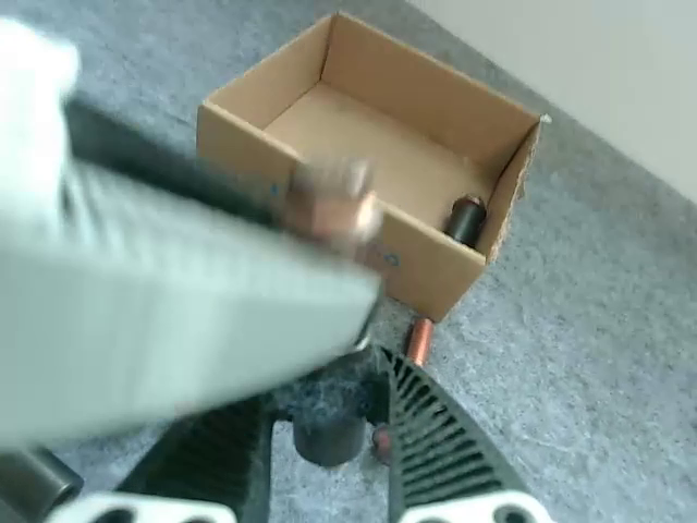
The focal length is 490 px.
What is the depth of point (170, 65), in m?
0.331
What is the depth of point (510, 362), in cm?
25.6
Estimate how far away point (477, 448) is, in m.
0.088
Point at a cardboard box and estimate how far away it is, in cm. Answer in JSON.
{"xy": [346, 92], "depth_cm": 35.8}
